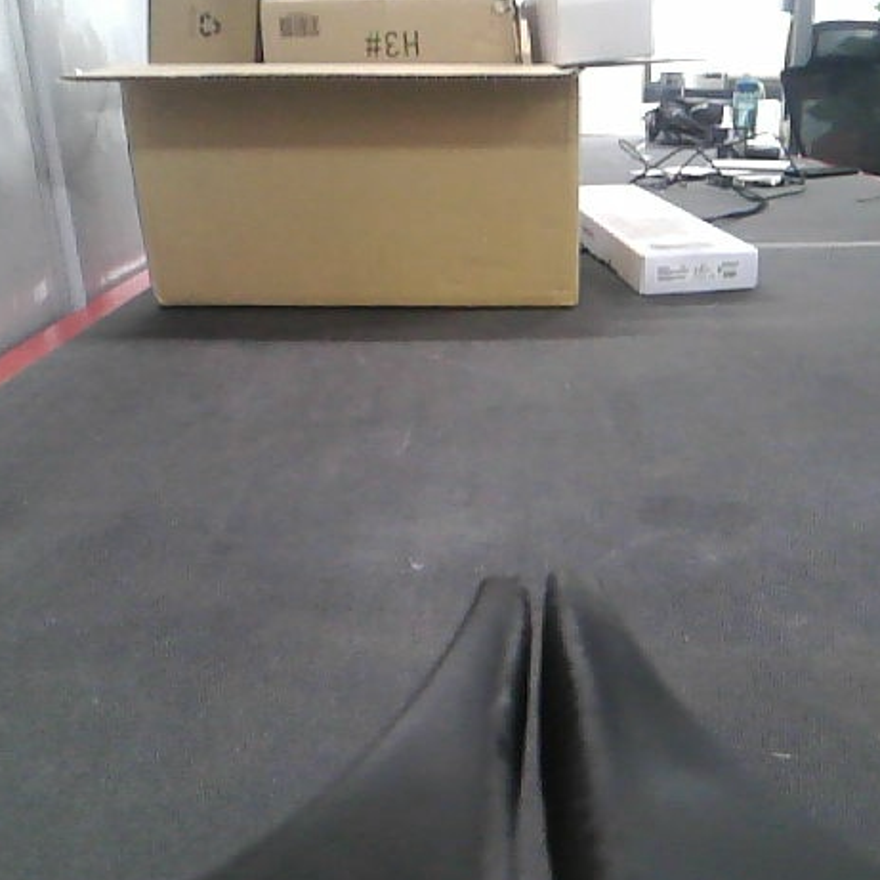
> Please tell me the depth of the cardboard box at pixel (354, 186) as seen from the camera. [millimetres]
948 mm
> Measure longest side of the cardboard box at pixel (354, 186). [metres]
0.442 m
